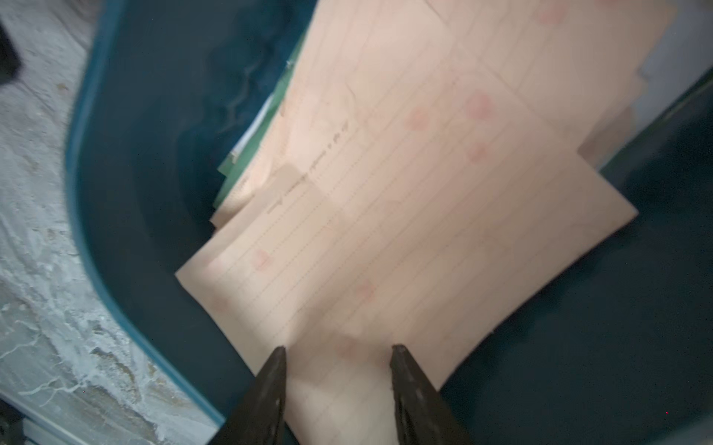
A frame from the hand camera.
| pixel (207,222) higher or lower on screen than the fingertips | higher |
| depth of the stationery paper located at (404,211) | 10.4 centimetres |
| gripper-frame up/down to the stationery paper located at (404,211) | 4.4 centimetres up |
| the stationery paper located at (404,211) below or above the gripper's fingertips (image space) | above |
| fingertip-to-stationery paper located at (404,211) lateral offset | 2.5 centimetres to the right |
